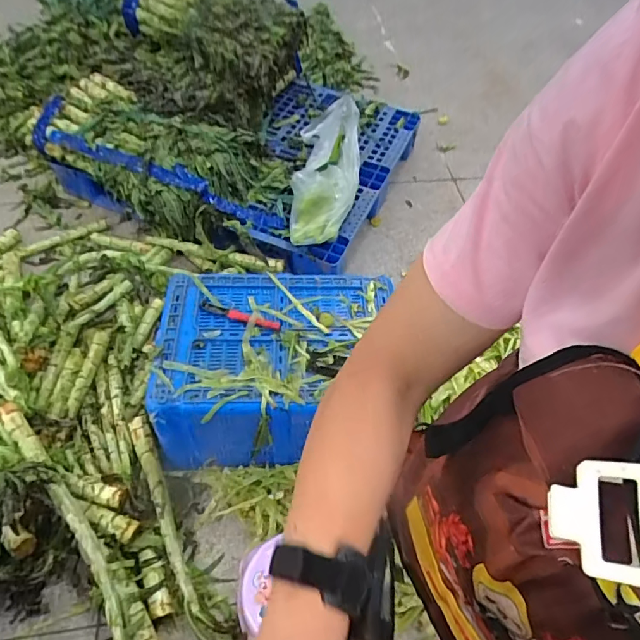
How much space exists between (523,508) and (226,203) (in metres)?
1.51

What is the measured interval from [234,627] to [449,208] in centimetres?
162.3

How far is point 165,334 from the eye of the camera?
1.13 metres

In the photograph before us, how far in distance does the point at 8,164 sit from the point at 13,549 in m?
1.72

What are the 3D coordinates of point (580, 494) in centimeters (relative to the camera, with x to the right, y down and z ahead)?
(12.2, 8.2, 22.0)

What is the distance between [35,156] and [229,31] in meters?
0.99

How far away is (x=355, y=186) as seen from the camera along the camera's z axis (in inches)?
66.13

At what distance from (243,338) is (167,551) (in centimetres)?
56.2

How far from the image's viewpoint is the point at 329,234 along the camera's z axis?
5.171 feet

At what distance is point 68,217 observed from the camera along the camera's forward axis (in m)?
1.89

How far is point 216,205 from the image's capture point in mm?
1630

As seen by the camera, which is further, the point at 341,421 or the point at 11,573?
the point at 11,573

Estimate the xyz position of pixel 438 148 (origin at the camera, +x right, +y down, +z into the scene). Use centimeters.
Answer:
(54.6, -79.0, 216.4)

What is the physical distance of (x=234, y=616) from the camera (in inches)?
43.75

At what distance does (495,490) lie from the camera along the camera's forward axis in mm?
345

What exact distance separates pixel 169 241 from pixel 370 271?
735mm

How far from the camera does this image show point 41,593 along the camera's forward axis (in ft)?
3.66

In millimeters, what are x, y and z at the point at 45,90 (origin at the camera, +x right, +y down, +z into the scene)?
(-1385, -1159, 2372)

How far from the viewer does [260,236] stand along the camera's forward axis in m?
1.62

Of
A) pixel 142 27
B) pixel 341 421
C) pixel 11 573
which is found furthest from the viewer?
pixel 142 27

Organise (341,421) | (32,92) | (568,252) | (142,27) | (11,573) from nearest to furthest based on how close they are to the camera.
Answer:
(568,252) → (341,421) → (11,573) → (142,27) → (32,92)

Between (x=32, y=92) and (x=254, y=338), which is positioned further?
(x=32, y=92)

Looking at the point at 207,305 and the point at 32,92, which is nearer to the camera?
the point at 207,305
